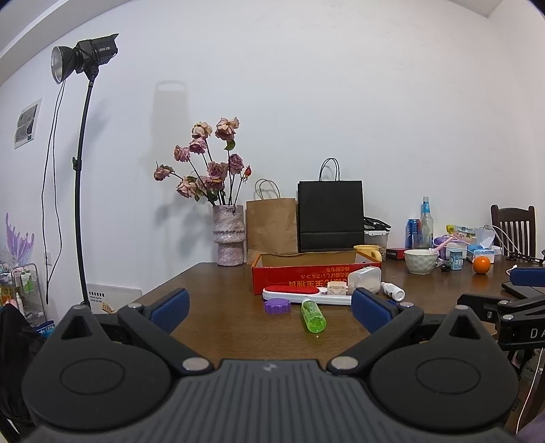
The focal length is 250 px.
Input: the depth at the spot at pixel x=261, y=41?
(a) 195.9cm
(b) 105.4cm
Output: b
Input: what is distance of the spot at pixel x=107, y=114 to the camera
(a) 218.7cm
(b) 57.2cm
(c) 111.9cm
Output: c
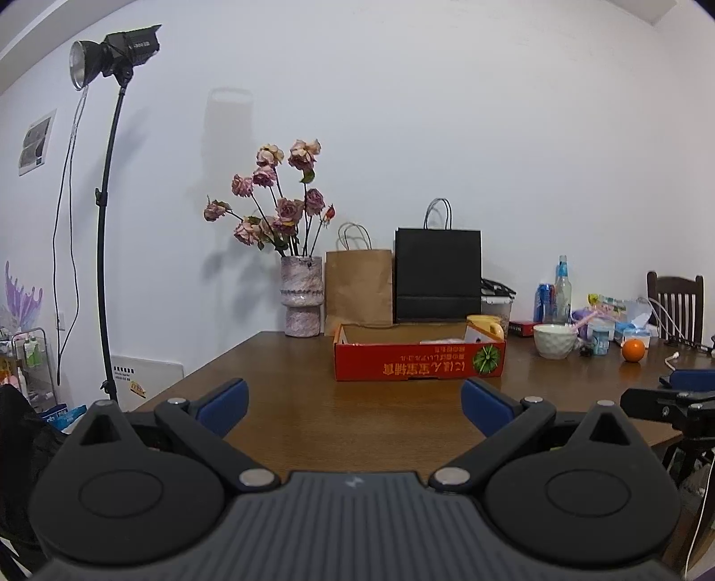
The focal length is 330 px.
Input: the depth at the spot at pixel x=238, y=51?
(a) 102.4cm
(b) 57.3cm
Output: a
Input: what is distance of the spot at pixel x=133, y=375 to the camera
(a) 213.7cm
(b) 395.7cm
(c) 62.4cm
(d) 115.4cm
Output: d
